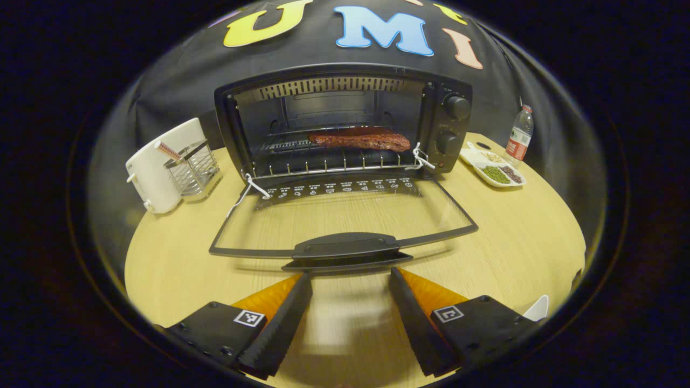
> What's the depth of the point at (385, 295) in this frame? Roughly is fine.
13 centimetres
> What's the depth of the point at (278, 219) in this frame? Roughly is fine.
22 centimetres
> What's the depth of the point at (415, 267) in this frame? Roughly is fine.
15 centimetres
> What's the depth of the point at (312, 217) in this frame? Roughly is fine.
23 centimetres
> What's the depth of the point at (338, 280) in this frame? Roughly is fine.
15 centimetres
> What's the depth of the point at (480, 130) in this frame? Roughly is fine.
54 centimetres
